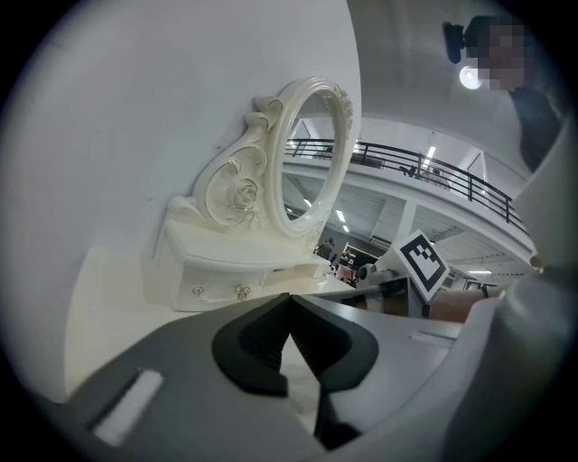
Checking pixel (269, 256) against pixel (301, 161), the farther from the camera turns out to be pixel (301, 161).
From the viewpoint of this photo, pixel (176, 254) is 0.131 m away.
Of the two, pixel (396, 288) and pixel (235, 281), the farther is pixel (235, 281).
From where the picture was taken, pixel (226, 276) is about 0.167 m away.
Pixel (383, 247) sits 4.441 m from the camera.
